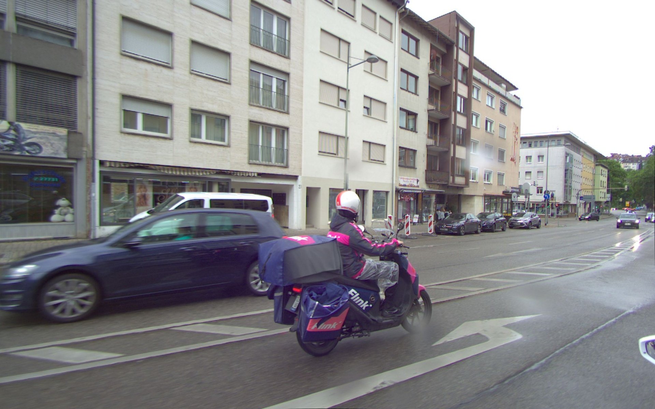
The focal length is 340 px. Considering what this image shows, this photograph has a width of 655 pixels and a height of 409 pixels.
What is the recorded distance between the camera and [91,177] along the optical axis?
12416 millimetres

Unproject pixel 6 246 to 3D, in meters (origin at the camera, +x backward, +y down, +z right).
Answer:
(-9.99, 1.14, -9.62)

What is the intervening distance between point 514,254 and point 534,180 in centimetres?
6483

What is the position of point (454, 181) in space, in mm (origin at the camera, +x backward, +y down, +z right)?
(-31910, -2336, 11874)

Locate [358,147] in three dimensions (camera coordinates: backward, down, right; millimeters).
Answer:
(-22836, -3866, 1962)

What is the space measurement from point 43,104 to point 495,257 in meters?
16.3

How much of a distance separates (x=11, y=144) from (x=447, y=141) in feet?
95.7

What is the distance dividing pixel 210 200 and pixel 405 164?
1892cm

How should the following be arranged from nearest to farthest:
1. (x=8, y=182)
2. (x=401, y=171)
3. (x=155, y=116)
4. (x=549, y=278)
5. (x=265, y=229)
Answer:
(x=265, y=229) < (x=549, y=278) < (x=155, y=116) < (x=8, y=182) < (x=401, y=171)

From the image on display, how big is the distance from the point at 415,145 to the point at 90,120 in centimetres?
2240

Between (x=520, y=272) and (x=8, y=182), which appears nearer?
(x=520, y=272)

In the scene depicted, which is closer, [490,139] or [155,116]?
[155,116]

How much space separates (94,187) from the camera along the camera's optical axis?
41.3ft

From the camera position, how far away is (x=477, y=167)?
36.8 m

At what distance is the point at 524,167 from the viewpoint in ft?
219

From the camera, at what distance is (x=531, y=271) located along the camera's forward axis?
8.05 meters

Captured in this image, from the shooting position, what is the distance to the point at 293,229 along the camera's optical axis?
3154mm

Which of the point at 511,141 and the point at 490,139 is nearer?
the point at 490,139

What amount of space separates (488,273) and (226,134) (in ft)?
42.9

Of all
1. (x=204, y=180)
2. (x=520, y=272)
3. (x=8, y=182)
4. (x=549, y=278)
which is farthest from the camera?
(x=8, y=182)

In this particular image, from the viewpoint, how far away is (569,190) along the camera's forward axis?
70703 millimetres

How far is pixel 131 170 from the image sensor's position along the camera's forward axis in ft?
44.5

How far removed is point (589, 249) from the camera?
12851mm
